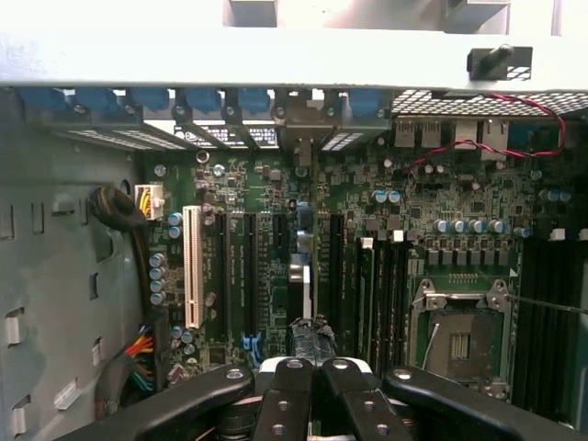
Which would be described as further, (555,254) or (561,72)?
(555,254)

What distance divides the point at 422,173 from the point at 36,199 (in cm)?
22.9

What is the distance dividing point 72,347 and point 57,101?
12.1cm

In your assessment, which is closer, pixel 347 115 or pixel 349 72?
pixel 349 72

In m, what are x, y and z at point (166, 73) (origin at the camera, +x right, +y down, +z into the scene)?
(-0.037, -0.045, 0.106)

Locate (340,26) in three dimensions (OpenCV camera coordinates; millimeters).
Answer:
(35, -146, 263)

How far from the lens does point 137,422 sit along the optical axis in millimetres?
78

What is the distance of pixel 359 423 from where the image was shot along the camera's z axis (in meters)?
0.077

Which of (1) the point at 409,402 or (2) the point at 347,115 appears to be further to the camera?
(2) the point at 347,115

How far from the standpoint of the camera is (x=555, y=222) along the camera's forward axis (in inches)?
10.32

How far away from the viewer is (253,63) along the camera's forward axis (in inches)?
4.18

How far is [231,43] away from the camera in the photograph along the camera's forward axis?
10.5 cm

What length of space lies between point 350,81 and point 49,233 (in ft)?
0.492

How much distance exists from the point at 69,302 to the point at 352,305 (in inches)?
7.06

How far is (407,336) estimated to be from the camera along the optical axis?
0.883ft

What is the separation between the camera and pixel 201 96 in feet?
0.437

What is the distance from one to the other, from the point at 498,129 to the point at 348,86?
166 millimetres

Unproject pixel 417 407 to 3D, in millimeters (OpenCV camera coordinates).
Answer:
(32, 48, 94)

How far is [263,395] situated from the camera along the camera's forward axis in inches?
3.55

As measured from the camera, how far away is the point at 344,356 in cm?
26.8

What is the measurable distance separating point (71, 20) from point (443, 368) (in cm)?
37.4

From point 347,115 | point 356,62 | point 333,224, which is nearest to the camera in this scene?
point 356,62

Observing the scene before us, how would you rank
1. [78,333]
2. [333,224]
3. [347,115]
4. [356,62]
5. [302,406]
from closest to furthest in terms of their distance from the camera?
[302,406]
[356,62]
[347,115]
[78,333]
[333,224]
